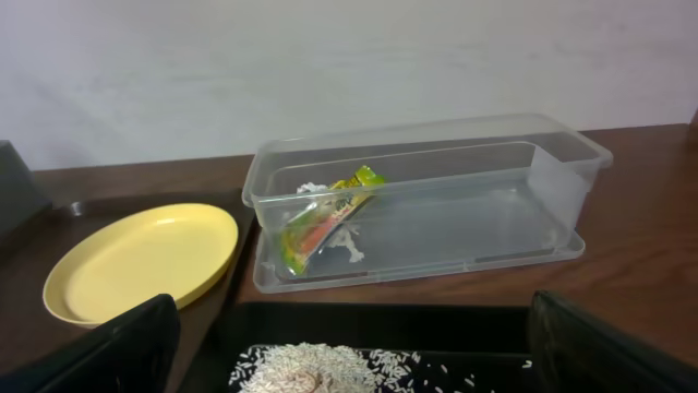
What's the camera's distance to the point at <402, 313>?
Maybe 25.8 centimeters.

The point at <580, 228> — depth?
Depth: 37.8 centimeters.

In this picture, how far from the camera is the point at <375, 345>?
It's about 27.1 centimeters away.

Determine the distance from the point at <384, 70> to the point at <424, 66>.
Approximately 6.2 centimeters.

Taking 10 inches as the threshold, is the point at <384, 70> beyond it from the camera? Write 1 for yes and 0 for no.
1

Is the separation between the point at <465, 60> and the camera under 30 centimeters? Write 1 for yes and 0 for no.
0

